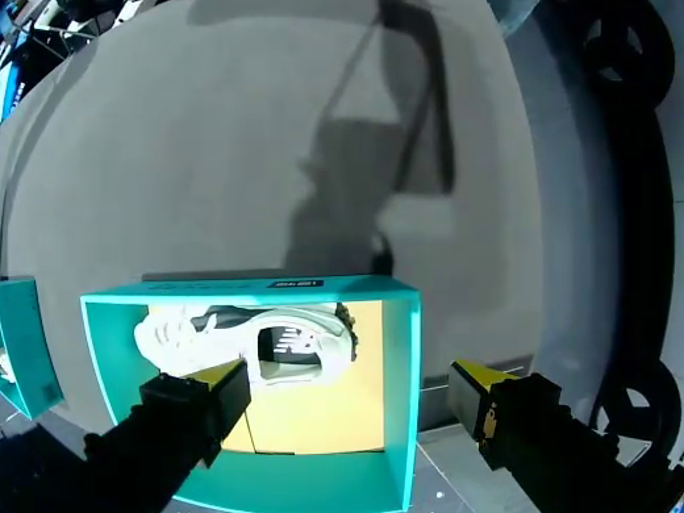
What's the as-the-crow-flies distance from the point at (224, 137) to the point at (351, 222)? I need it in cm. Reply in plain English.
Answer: The straight-line distance between the point at (224, 137) and the point at (351, 222) is 22.2 centimeters.
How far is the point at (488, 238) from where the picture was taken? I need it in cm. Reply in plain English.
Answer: Along the camera's viewing axis, the point at (488, 238) is 36.8 centimeters out.
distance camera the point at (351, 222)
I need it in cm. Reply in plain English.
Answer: The point at (351, 222) is at a depth of 35.9 centimeters.
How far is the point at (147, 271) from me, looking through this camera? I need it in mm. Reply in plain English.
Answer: Along the camera's viewing axis, the point at (147, 271) is 350 millimeters out.
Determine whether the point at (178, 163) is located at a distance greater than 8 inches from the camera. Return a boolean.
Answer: true
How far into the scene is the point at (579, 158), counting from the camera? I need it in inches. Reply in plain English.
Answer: The point at (579, 158) has a depth from the camera of 14.7 inches.
